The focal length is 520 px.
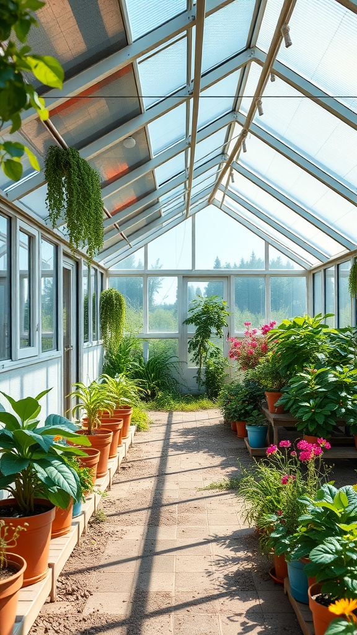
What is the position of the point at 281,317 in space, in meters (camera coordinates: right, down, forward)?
(2.01, 0.01, 10.08)

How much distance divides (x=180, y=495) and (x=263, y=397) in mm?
2542

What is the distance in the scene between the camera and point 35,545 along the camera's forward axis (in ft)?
8.09

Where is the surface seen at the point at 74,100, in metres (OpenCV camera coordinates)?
(-0.69, -1.44, 3.43)

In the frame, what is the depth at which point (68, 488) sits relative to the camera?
2494mm

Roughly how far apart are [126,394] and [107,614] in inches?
134

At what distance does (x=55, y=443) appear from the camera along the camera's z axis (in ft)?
8.93

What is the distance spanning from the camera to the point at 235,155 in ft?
23.5

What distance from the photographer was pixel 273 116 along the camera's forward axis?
5.54 metres

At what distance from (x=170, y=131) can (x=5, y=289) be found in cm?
245

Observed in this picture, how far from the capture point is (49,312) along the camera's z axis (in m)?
5.29

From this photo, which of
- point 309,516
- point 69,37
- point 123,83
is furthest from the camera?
point 123,83

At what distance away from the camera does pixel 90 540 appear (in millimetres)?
3459

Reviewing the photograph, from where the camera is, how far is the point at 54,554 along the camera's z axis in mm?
2773

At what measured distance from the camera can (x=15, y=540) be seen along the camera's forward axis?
240 cm

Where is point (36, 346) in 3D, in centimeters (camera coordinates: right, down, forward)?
(-125, 26, 457)

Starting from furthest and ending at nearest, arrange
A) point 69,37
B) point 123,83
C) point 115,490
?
point 115,490 > point 123,83 > point 69,37

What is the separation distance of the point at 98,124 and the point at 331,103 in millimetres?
2080

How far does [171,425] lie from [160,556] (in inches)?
160

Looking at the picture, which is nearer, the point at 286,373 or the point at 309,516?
the point at 309,516

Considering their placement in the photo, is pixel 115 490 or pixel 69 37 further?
pixel 115 490

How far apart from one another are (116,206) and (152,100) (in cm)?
207

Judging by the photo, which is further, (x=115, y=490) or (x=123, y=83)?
(x=115, y=490)
